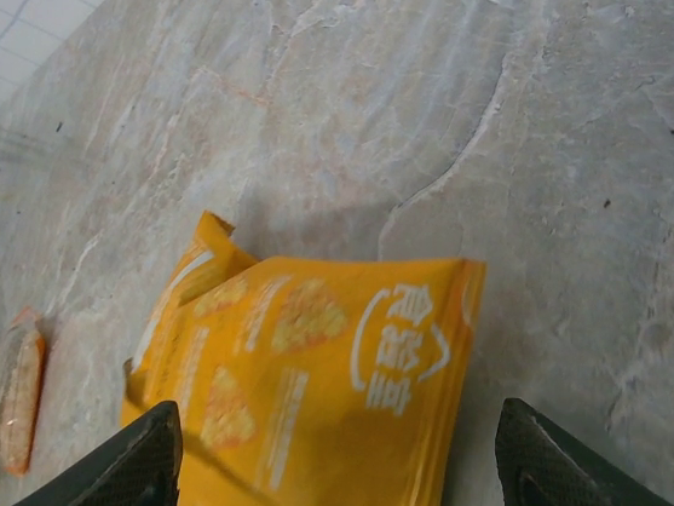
So how much further back is the spot at [283, 212] than the spot at [410, 201], then?
Answer:
3.6 cm.
Where along the depth axis is the small orange packet located at [10, 398], counting from the camera?
Answer:
28.3 cm.
Give me the range from the camera to the spot at [225, 346].
Answer:
11.9 cm.
Camera distance of the spot at [380, 433]?
Answer:
9.3 cm.
